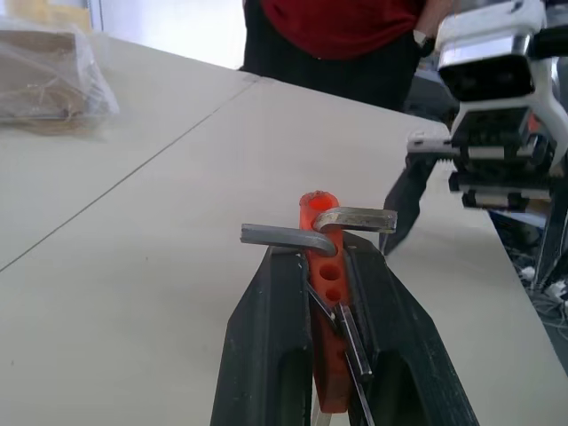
Query: Estimate how far from the lens the spot at pixel x=261, y=274 is.
A) 39mm
B) 21mm
C) 139mm
D) 74mm
Result: D)
Query: Estimate how far from the lens the holder at x=324, y=294 is.
A) 72mm
B) 111mm
C) 47mm
D) 31mm
Result: A)
Query: Estimate how far from the lens the spot at pixel x=503, y=24 is.
A) 64mm
B) 100mm
C) 42mm
D) 154mm
Result: D)
Query: Estimate how far from the lens the spot at pixel x=242, y=328 is.
A) 165mm
B) 63mm
C) 102mm
D) 39mm
Result: B)
Query: Estimate how far from the lens the spot at pixel x=413, y=51 is.
A) 229mm
B) 795mm
C) 426mm
D) 123mm
Result: B)
